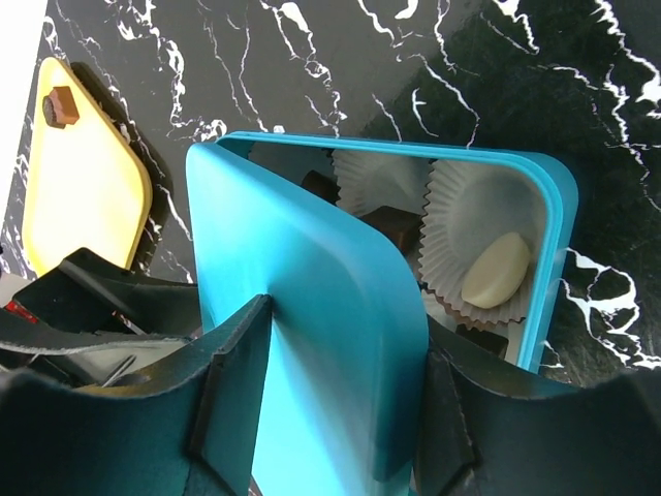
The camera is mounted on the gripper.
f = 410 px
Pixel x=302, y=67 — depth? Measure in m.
From where the picture was taken, pixel x=302, y=67 is about 0.251 meters away.
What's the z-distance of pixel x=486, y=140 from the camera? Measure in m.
The range from the camera to pixel x=486, y=140 is 0.196 meters.
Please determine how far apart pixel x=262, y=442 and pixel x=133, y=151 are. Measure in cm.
Going straight from pixel x=262, y=442 to pixel x=133, y=151 covers 30.8 centimeters.
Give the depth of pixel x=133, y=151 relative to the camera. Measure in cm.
Pixel x=133, y=151 is at a depth of 38.2 centimeters.
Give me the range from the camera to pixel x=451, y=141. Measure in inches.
The range from the camera to pixel x=451, y=141 is 8.1 inches.
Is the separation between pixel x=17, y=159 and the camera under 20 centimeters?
no
